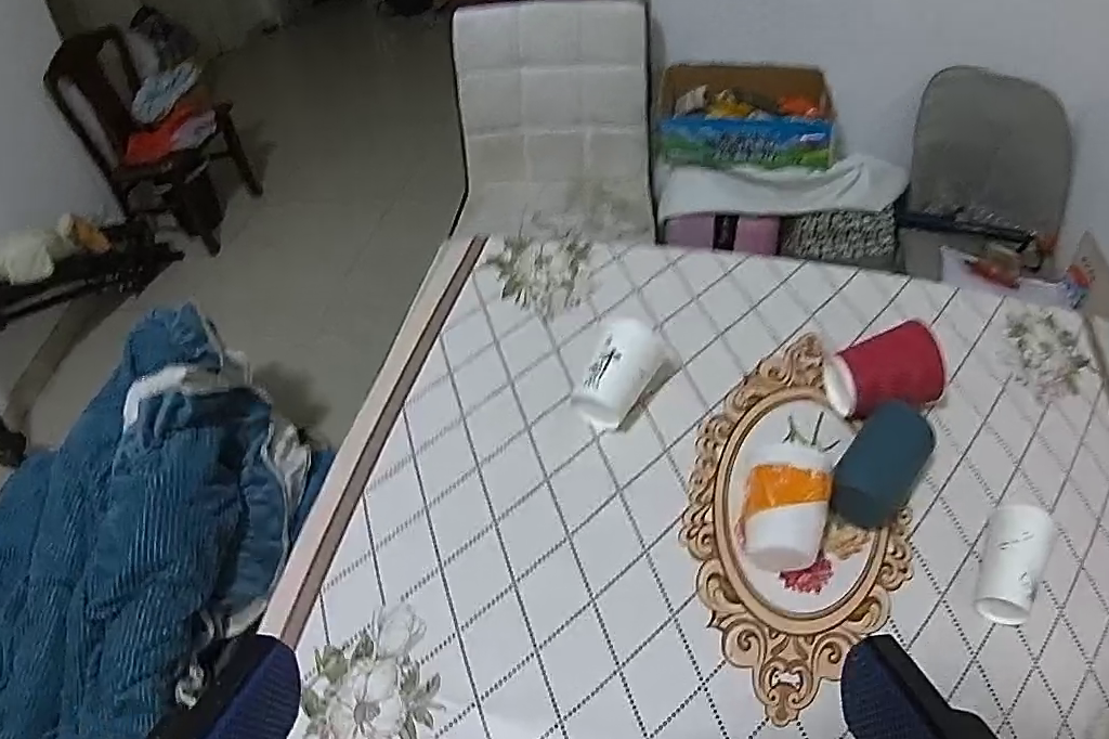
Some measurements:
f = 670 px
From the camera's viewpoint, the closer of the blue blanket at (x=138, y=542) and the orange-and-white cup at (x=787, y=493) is the orange-and-white cup.
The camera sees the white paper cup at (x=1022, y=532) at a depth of 45.6 centimetres.
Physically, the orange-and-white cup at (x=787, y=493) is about 10.5 centimetres in length.
